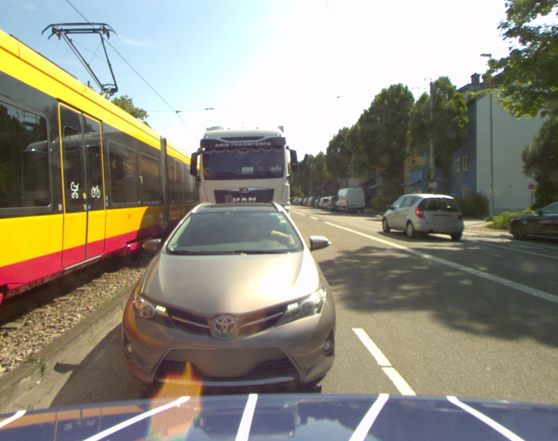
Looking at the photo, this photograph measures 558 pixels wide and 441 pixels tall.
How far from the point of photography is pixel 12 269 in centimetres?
420

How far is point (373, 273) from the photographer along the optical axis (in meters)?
8.27

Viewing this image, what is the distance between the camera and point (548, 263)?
9.86 meters

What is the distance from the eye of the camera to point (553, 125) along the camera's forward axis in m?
18.1

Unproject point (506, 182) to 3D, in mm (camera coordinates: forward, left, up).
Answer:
(32123, -18022, 3139)

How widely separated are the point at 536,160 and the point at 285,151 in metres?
17.4

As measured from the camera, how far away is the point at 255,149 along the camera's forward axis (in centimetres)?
1003

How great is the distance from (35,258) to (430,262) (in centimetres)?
814

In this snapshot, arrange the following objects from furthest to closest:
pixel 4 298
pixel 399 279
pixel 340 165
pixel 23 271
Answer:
pixel 340 165, pixel 399 279, pixel 23 271, pixel 4 298

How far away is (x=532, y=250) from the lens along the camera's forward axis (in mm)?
12584

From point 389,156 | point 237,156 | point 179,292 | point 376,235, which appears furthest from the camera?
point 389,156

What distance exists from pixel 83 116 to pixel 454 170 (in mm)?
35307

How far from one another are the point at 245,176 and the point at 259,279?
6832mm

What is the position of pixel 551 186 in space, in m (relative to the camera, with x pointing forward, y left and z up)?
(21.58, -14.41, 1.85)

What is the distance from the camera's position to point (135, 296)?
317cm

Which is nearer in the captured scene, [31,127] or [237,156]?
[31,127]

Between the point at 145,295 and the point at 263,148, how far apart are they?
290 inches

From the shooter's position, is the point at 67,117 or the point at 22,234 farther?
the point at 67,117

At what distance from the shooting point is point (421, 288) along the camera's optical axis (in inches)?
275

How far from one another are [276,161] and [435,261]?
211 inches

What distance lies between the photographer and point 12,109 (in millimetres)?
4134

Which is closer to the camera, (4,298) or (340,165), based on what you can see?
(4,298)

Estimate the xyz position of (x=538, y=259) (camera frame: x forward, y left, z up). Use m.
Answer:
(10.61, -6.69, -0.99)
